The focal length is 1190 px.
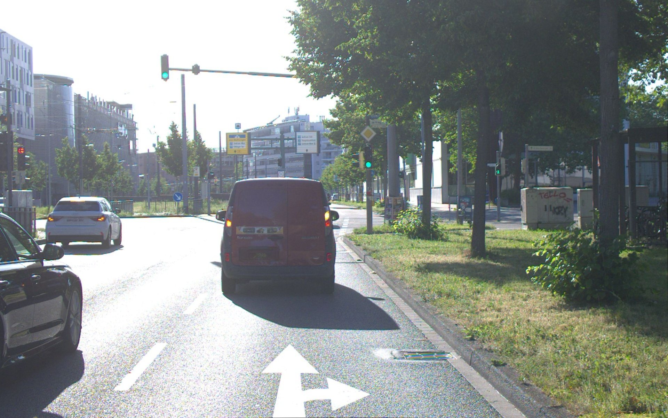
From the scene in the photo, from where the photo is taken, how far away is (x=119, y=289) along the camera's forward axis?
19897mm

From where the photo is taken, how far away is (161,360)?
1154 cm

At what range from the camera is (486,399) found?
956 centimetres

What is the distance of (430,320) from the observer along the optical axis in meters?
15.1

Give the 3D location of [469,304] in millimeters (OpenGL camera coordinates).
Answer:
(1796, -1294, -15552)

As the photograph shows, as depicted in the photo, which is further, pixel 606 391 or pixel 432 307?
pixel 432 307

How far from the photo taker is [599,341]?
11.3 meters

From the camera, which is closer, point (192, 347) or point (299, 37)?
point (192, 347)

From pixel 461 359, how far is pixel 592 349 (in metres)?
1.62

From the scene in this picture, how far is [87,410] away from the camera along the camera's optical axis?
8.85 m

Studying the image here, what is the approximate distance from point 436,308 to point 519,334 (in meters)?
3.58

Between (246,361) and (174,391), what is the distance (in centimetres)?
181

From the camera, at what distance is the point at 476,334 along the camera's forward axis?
12.6 metres

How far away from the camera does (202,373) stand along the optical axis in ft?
35.3

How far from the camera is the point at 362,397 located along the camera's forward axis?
31.4 feet

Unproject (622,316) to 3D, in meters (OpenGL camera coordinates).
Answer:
(3.22, -1.23, -13.19)

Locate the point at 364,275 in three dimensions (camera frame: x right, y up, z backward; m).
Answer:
(0.66, -1.41, -24.08)

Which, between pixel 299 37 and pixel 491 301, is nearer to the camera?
pixel 491 301

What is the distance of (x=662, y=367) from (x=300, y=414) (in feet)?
10.1

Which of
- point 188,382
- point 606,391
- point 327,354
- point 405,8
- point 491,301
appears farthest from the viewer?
point 405,8

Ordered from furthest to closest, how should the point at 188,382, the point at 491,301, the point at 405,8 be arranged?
the point at 405,8, the point at 491,301, the point at 188,382

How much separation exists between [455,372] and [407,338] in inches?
107

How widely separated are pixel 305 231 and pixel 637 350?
7509 mm
